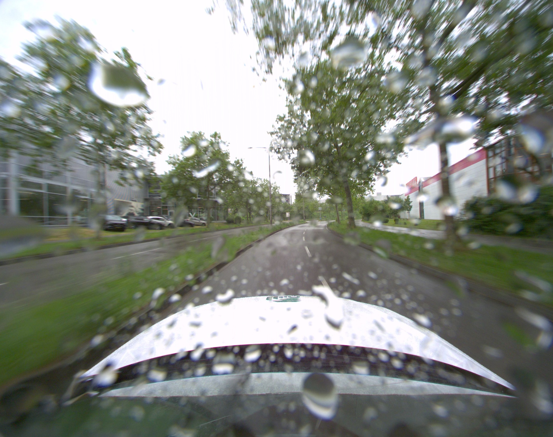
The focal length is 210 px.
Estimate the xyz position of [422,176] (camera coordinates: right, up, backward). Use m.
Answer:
(35.32, 9.95, -51.48)

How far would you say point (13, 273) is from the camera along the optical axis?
20.2 ft

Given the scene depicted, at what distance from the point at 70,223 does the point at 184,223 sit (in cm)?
1287

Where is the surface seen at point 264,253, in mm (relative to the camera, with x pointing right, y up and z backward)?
(-687, -1539, -8983)

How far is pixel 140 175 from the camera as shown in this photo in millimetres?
16377

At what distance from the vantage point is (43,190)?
21095 mm

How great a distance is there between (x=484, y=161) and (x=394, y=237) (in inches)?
923

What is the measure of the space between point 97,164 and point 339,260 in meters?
15.7

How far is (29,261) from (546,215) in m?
22.5

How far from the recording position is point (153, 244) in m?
12.7

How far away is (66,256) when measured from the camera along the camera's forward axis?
8.90m

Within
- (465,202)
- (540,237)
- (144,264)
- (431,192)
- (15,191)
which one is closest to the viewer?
(144,264)

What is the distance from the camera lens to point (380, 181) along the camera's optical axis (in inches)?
713

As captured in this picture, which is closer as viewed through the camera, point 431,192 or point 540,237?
point 540,237

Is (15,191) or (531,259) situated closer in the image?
(531,259)

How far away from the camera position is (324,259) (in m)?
7.68

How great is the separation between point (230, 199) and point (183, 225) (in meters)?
10.4

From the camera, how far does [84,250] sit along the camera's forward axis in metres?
10.2

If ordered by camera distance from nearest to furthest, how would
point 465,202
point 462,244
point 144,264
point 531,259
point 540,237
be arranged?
point 144,264 < point 531,259 < point 462,244 < point 540,237 < point 465,202

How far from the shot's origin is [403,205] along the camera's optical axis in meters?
49.3

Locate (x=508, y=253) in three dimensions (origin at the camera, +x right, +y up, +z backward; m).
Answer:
(6.99, -1.10, -6.34)

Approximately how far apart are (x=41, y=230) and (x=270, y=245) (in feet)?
68.1

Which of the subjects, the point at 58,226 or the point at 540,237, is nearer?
the point at 540,237
